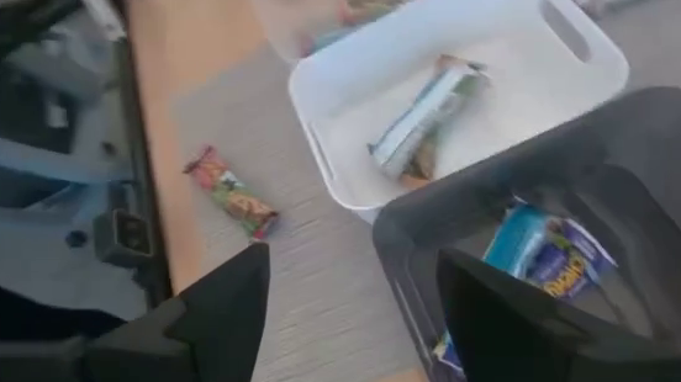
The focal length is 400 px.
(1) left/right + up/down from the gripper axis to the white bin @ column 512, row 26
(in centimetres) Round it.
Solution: right by 16cm and up by 8cm
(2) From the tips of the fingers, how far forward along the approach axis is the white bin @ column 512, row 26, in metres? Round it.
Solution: 0.28m
